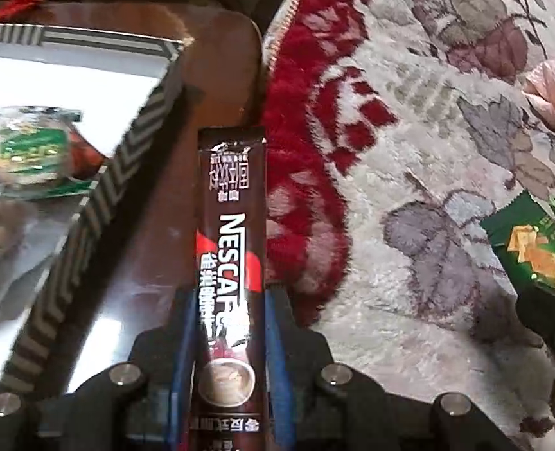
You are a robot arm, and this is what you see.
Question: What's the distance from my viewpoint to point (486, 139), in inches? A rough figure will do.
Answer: Around 13 inches.

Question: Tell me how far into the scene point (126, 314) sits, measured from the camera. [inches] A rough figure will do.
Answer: Approximately 7 inches.

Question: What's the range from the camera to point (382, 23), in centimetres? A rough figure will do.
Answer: 40 centimetres from the camera.

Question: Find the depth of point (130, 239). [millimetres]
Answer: It's 204 millimetres away.

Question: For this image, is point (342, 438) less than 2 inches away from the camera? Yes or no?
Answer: no

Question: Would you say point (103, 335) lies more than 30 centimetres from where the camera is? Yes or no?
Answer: no

